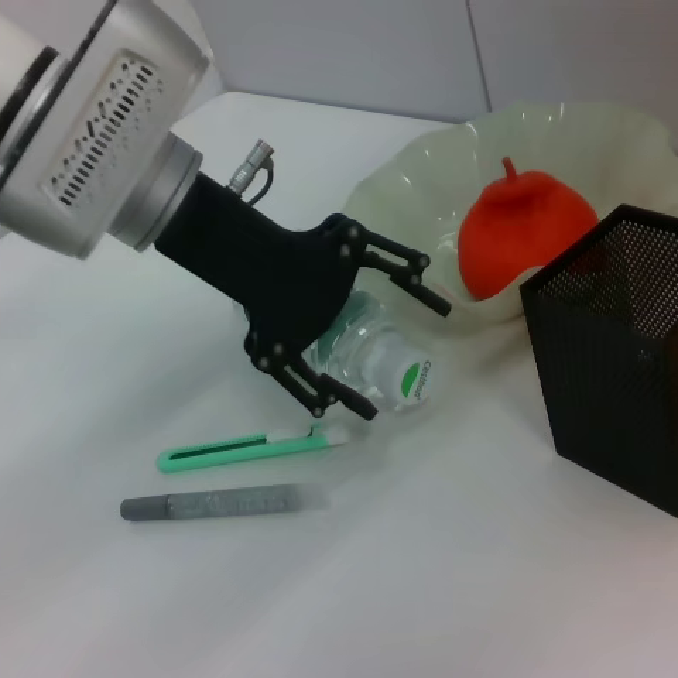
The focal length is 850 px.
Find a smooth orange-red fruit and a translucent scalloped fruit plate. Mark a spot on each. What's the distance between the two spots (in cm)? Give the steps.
Smooth orange-red fruit: at (524, 232), depth ≈ 51.7 cm
Translucent scalloped fruit plate: at (633, 140), depth ≈ 57.7 cm
Gap across the image ≈ 11.2 cm
Depth gap = 57.7 − 51.7 = 6.0 cm
Distance = √(gap across the image² + depth gap²) = √(11.2² + 6.0²) = 12.7 cm
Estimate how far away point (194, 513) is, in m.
0.494
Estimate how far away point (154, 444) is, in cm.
56.7
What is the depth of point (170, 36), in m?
0.350
